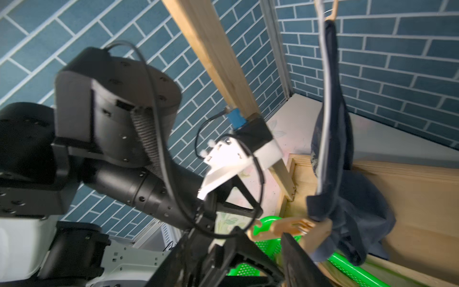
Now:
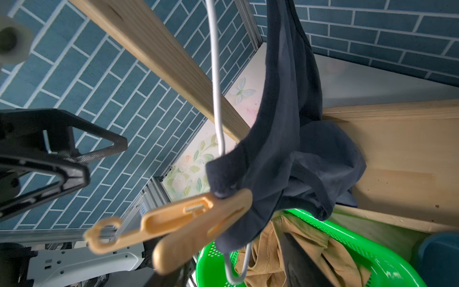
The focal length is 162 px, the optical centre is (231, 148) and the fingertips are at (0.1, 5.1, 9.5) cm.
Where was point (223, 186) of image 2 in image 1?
[320, 214]
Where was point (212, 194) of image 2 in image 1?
[309, 217]
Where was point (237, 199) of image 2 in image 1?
[327, 224]
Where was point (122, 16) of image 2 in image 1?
[235, 88]
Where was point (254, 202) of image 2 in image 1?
[331, 229]
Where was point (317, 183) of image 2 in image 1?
[354, 227]
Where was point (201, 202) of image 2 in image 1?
[299, 221]
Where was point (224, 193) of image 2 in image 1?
[320, 218]
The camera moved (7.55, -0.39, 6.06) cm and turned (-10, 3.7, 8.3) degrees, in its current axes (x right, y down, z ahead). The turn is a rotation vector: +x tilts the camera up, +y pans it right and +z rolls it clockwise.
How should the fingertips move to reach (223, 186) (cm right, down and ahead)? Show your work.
Same point in image 1: (320, 214)
Lens distortion: small
With the camera's turn undone = (320, 214) rotated by (10, -3.7, -8.3) degrees = (309, 170)
Shift in x = 309 − 223 = 86 px
Pixels from centre = 309 − 231 = 78 px
Depth = (focal length × move right − pixels from centre × move ahead) ÷ shift = (162 × 7.55 − 78 × 6.06) ÷ 86 = (1223.1 − 472.68) ÷ 86 = 750.42 ÷ 86 = 8.7 cm
Right of the camera = (x − centre x) × depth ÷ focal length = (223 − 231) × 8.7 ÷ 162 = -0.4 cm
Down from the camera = (y − centre y) × depth ÷ focal length = (186 − 148) × 8.7 ÷ 162 = 2.0 cm
From the fingertips = (right, down, depth) − fingertips = (-0.4, 2.0, 8.7) − (0.1, 5.1, 9.5) = (-0.5, -3.1, -0.8) cm
Between the fingers? no
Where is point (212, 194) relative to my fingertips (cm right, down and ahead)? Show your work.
Same point in image 1: (309, 217)
Lens distortion: small
With the camera's turn undone = (309, 217) rotated by (10, -3.7, -8.3) degrees = (299, 174)
Shift in x = 299 − 212 = 87 px
Pixels from centre = 299 − 231 = 68 px
Depth = (focal length × move right − pixels from centre × move ahead) ÷ shift = (162 × 7.55 − 68 × 6.06) ÷ 87 = (1223.1 − 412.08) ÷ 87 = 811.02 ÷ 87 = 9.3 cm
Right of the camera ≈ -1.1 cm
Down from the camera ≈ 2.4 cm
From the fingertips = (right, down, depth) − fingertips = (-1.1, 2.4, 9.3) − (0.1, 5.1, 9.5) = (-1.2, -2.7, -0.2) cm
Between the fingers? no
